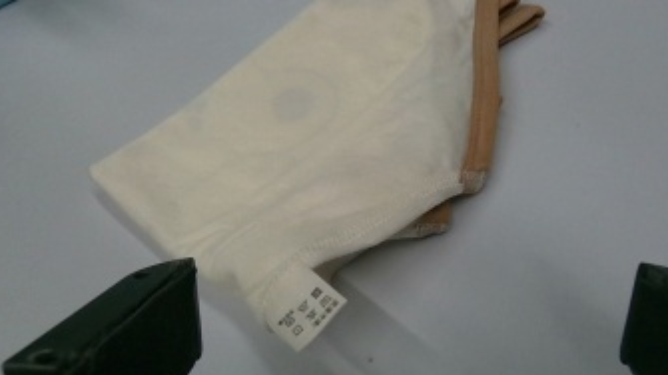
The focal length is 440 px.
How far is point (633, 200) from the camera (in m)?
0.162
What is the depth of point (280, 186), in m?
0.176
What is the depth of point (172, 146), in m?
0.205
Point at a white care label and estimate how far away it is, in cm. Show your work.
Location: (306, 304)
Opposite edges: (278, 332), (321, 280)
Span in the image = √((321 - 278)² + (332 - 280)²) = 67 px
Physical span ≈ 1.9 cm
Distance from the camera = focal length × physical span / span in the image = 440 × 1.9 / 67 = 12.5 cm
